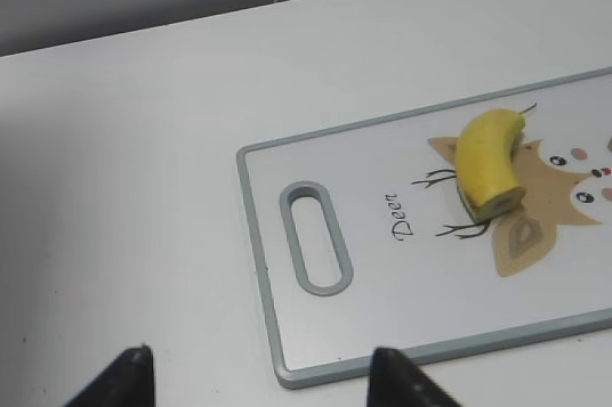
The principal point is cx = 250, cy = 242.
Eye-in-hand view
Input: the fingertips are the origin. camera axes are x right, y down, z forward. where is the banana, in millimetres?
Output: 160, -66, 259
